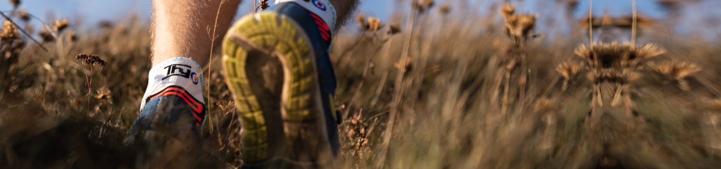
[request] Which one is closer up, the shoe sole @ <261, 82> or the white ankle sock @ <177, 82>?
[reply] shoe sole
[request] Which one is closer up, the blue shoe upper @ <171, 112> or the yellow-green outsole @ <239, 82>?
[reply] yellow-green outsole
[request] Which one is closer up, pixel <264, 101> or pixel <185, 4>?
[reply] pixel <264, 101>
